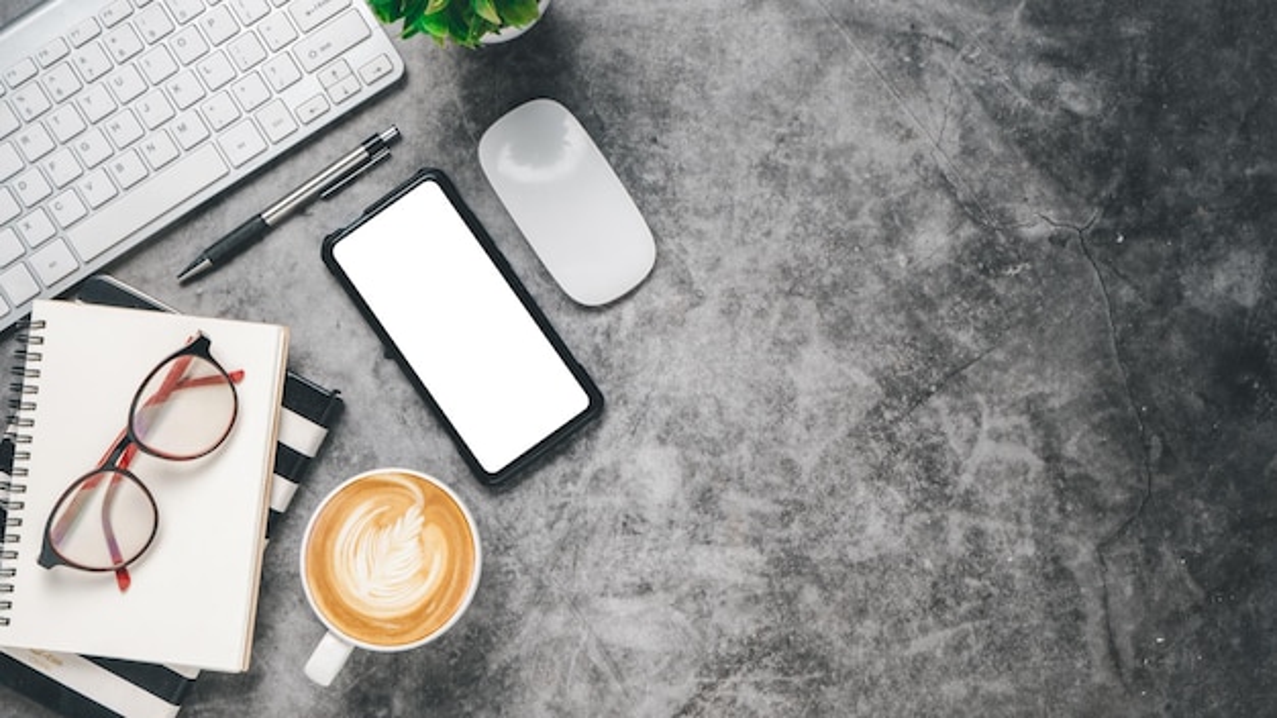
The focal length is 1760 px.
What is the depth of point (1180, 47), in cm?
94.2
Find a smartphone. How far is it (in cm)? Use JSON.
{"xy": [462, 325], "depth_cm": 90.6}
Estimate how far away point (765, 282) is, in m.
0.933
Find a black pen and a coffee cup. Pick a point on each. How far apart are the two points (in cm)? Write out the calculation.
Black pen: pixel (294, 202), depth ≈ 91.9 cm
Coffee cup: pixel (386, 566), depth ≈ 87.4 cm
Offset across the image ≈ 19.3 cm
Depth offset = 91.9 - 87.4 = 4.5 cm
Straight-line distance = √(offset across the image² + depth offset²) = √(19.3² + 4.5²) = 19.8 cm
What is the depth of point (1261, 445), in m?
0.942
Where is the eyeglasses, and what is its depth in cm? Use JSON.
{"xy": [154, 431], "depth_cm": 88.1}
